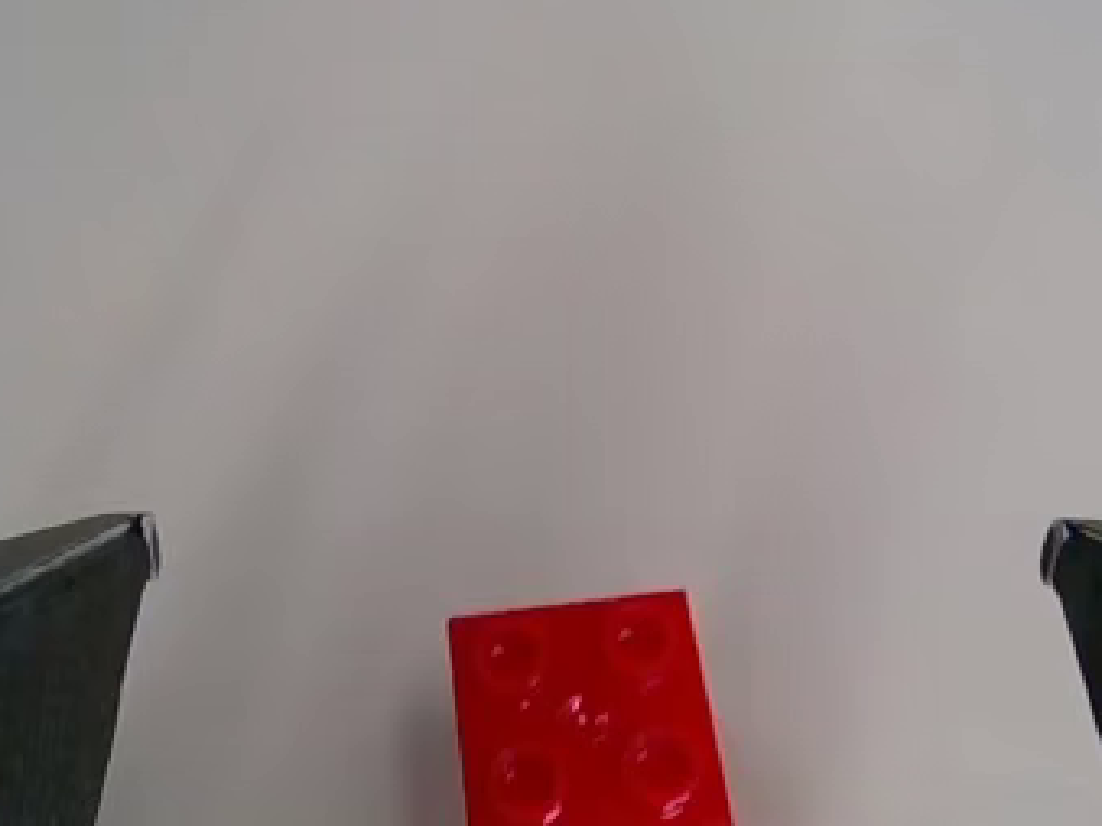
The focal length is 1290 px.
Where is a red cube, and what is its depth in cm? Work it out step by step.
Position in the image: (596, 804)
Opposite edges: (463, 770), (715, 739)
Size in the image = √((715 - 463)² + (770 - 739)²) = 254 px
True size ≈ 3.0 cm
Distance from the camera = focal length · true size / size in the image = 1290 · 3.0 / 254 = 15.2 cm
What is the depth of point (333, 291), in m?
0.232
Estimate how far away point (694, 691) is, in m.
0.153
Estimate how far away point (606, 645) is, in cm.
15.5
